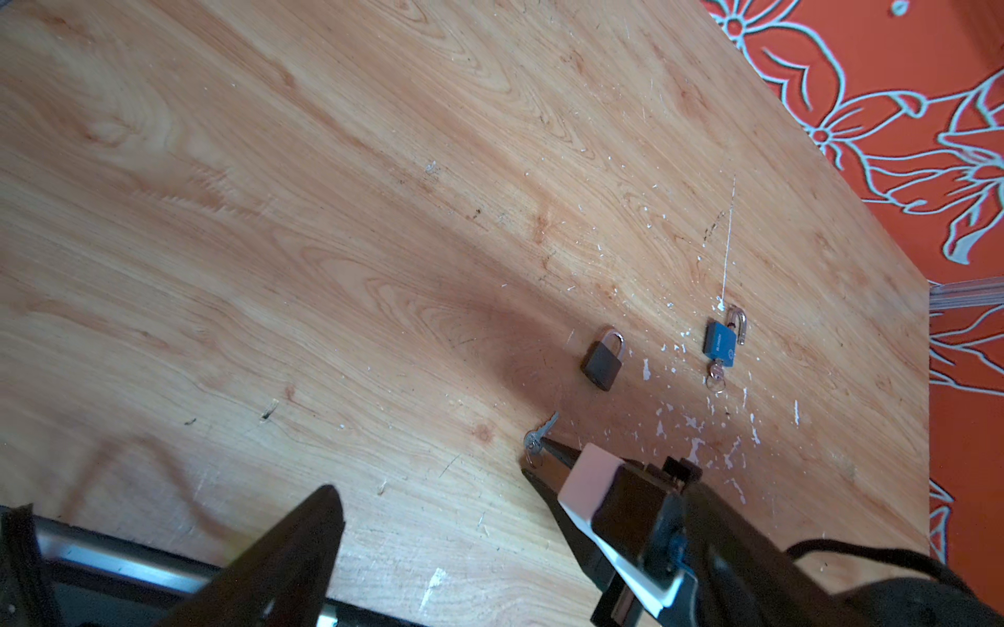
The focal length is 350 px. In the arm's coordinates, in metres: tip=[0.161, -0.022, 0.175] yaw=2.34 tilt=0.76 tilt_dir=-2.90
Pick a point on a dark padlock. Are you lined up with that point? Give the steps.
Dark padlock: pixel (601, 364)
Going straight down, the gripper lands at: (401, 421)
Offset right in the image ≈ 0.166 m
Offset up in the image ≈ 0.036 m
Image right, in the arm's axes = (cos(yaw), sin(yaw)) = (cos(2.34), sin(2.34)) = (-0.696, 0.718)
Image up, in the arm's axes = (-sin(yaw), cos(yaw)) = (-0.718, -0.696)
Move = offset right × image right + offset up × image up = 0.166 × (-0.696, 0.718) + 0.036 × (-0.718, -0.696) = (-0.141, 0.094) m
New position = tip + move = (0.161, -0.022) + (-0.141, 0.094) = (0.020, 0.072) m
Distance to move = √((-0.141)² + 0.094²) = 0.169 m
Lined up (within 0.02 m)? 0.169 ≥ 0.02, so no
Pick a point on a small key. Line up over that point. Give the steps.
Small key: pixel (531, 440)
Going straight down, the gripper lands at: (401, 421)
Offset right in the image ≈ 0.101 m
Offset up in the image ≈ -0.020 m
Image right, in the arm's axes = (cos(yaw), sin(yaw)) = (cos(2.34), sin(2.34)) = (-0.696, 0.718)
Image up, in the arm's axes = (-sin(yaw), cos(yaw)) = (-0.718, -0.696)
Move = offset right × image right + offset up × image up = 0.101 × (-0.696, 0.718) + (-0.020) × (-0.718, -0.696) = (-0.056, 0.086) m
New position = tip + move = (0.161, -0.022) + (-0.056, 0.086) = (0.105, 0.064) m
Distance to move = √((-0.056)² + 0.086²) = 0.103 m
Lined up before moving (within 0.02 m)? 0.103 ≥ 0.02, so no
